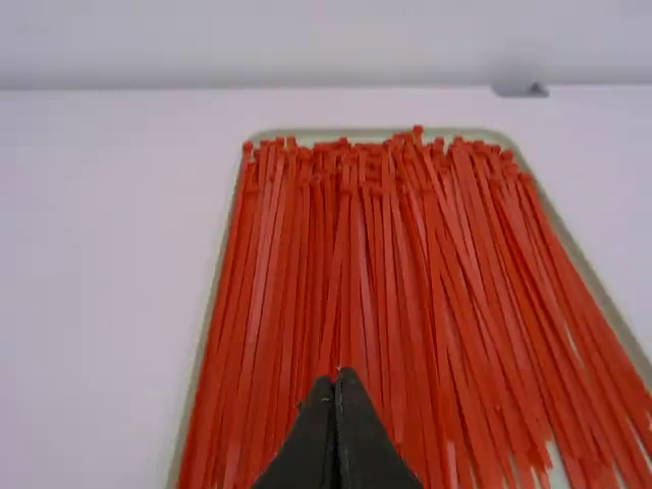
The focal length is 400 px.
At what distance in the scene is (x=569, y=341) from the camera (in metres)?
0.24

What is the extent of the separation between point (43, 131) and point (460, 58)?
0.48m

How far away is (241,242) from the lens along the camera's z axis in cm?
29.2

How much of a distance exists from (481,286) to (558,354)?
2.35 inches

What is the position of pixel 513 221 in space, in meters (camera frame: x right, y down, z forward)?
(0.140, -0.021, 0.310)

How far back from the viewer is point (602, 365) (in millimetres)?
229

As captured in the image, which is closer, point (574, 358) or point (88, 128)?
point (574, 358)

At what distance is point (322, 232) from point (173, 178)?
15.7 cm

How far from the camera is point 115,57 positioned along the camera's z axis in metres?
0.48

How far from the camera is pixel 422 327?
24.5 cm

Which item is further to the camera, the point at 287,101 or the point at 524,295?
the point at 287,101

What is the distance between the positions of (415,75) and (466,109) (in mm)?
95

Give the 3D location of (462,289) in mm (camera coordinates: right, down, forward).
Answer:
(84, 27, 262)

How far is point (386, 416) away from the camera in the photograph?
0.21 meters

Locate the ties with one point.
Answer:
[409, 285]

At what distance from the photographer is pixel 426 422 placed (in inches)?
8.03

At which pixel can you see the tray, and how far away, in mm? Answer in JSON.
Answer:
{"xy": [210, 315], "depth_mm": 253}

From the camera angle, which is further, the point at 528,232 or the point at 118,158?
the point at 118,158

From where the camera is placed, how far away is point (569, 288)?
26.6 centimetres
